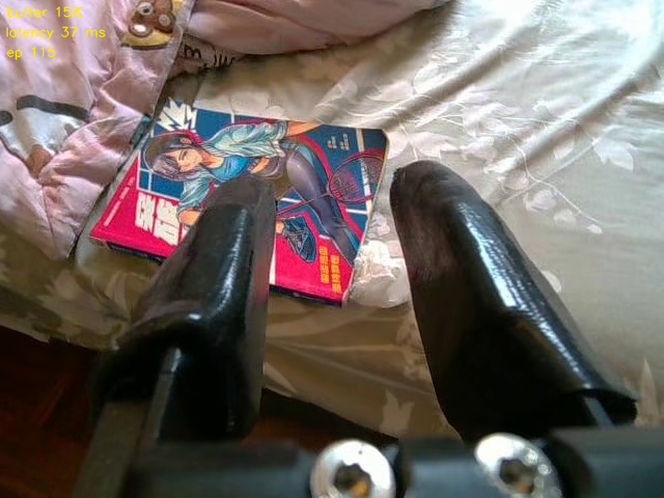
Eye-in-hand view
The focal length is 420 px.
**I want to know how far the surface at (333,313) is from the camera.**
29.0 cm.

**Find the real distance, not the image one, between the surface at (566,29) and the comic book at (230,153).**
38.4 cm.

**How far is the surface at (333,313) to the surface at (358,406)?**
9.4 cm.

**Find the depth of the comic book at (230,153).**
34.5 cm.

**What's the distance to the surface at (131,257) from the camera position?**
31.6 cm.

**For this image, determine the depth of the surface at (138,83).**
35.9 cm.

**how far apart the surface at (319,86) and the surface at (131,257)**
23.1 cm.

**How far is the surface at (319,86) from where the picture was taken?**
40.1 cm.

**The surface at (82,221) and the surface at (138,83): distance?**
13.0 cm.

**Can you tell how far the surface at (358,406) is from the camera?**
33.2 cm.

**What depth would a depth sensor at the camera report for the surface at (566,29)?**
44.2 cm.

